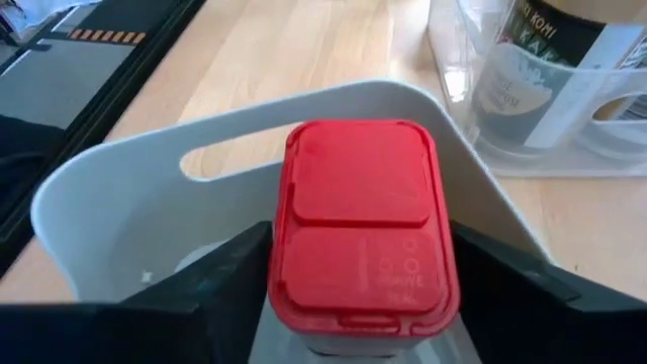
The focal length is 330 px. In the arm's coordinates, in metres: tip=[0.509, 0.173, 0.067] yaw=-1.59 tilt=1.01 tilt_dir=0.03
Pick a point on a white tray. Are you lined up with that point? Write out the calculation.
White tray: pixel (102, 192)
Where the gripper would land if lowered vertically: (355, 238)
Offset right in the picture: about -0.090 m
Offset up in the picture: about 0.017 m
Picture right, in the arm's axes = (cos(yaw), sin(yaw)) = (cos(-1.59), sin(-1.59)) = (-0.019, -1.000)
Picture up, in the arm's axes = (-sin(yaw), cos(yaw)) = (1.000, -0.019)
Move = offset right * picture right + offset up * picture up = -0.090 * (-0.019, -1.000) + 0.017 * (1.000, -0.019) = (0.019, 0.090) m
Goal = tip + move = (0.509, 0.173) + (0.019, 0.090) = (0.528, 0.263) m
Distance to move = sqrt(0.019^2 + 0.090^2) = 0.092 m
Lined up (within 0.02 m)? 0.092 >= 0.02, so no
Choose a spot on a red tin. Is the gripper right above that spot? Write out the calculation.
Red tin: pixel (361, 238)
Where the gripper would land if lowered vertically: (355, 238)
Offset right in the picture: about 0.001 m
Offset up in the picture: about -0.012 m
Picture right, in the arm's axes = (cos(yaw), sin(yaw)) = (cos(-1.59), sin(-1.59)) = (-0.019, -1.000)
Picture up, in the arm's axes = (-sin(yaw), cos(yaw)) = (1.000, -0.019)
Move = offset right * picture right + offset up * picture up = 0.001 * (-0.019, -1.000) + (-0.012) * (1.000, -0.019) = (-0.012, -0.001) m
Goal = tip + move = (0.509, 0.173) + (-0.012, -0.001) = (0.497, 0.172) m
Distance to move = sqrt((-0.012)^2 + (-0.001)^2) = 0.012 m
Lined up (within 0.02 m)? 0.012 < 0.02, so yes
